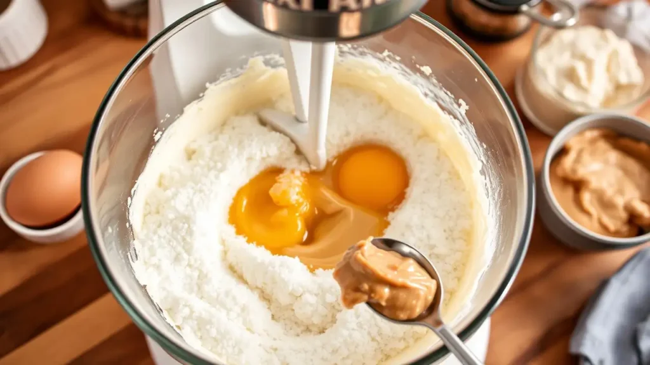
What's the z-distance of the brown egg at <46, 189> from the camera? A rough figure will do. 19 inches
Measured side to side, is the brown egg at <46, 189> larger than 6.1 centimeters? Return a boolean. false
